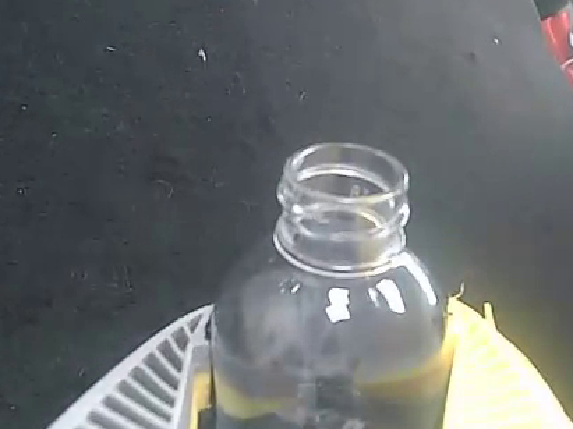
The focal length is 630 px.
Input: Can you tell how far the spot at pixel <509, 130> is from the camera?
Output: Looks like 411 mm.
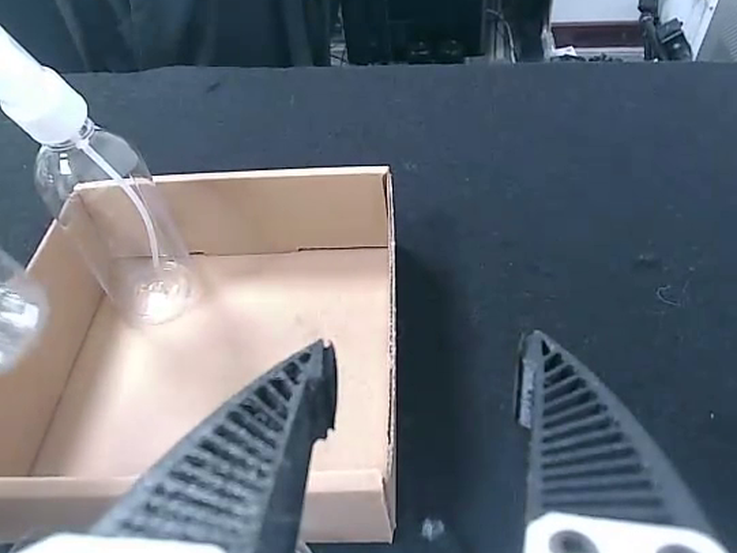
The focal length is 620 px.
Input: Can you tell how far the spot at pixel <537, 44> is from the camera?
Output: Looks like 1364 mm.
